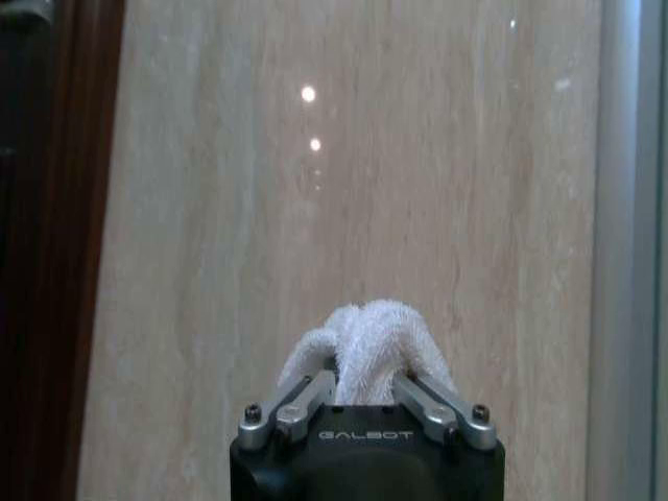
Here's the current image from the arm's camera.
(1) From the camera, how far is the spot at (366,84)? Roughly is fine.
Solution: approx. 28 cm
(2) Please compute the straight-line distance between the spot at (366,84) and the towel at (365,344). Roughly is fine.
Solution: approx. 18 cm
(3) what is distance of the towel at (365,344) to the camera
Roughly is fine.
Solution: approx. 18 cm
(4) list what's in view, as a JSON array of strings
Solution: ["white cloth", "robot gripper", "glossy beige stone-look surface", "dark brown wood-look strip", "grey strip along the right side"]
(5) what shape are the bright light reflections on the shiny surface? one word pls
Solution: round
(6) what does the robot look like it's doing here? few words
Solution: wiping a surface with a cloth
